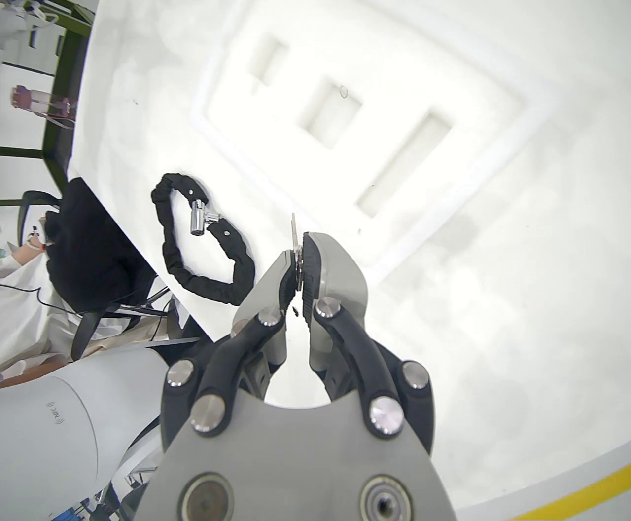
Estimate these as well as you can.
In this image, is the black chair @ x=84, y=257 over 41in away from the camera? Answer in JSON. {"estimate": false}
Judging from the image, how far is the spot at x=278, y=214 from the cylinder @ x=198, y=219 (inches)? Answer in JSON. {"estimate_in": 4.6}
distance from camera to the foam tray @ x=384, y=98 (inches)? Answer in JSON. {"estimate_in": 7.5}
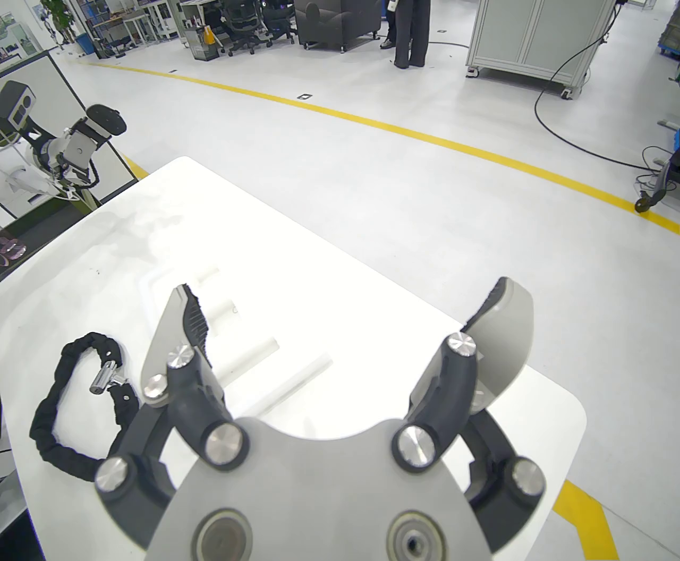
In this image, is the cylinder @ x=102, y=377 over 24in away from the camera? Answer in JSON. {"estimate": false}
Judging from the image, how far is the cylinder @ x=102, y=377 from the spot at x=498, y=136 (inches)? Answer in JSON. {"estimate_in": 90.2}
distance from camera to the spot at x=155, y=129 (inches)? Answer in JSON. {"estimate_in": 93.8}
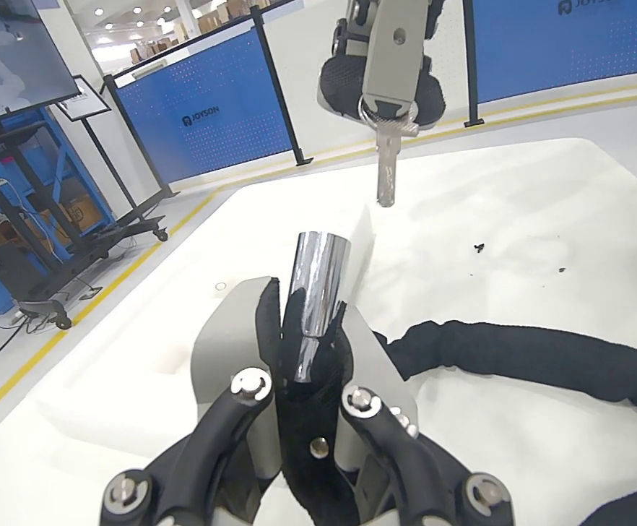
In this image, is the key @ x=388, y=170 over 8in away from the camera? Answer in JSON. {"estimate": false}
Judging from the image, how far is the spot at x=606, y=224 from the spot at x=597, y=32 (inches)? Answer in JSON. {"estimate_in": 117.3}
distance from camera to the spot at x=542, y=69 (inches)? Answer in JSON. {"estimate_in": 101.2}
